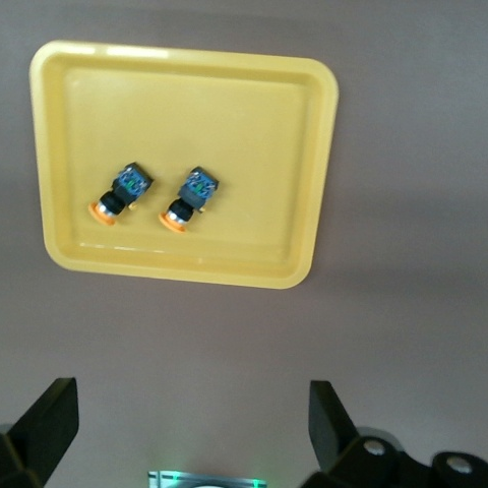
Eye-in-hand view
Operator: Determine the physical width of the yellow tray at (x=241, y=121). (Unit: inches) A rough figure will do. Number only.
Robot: 13
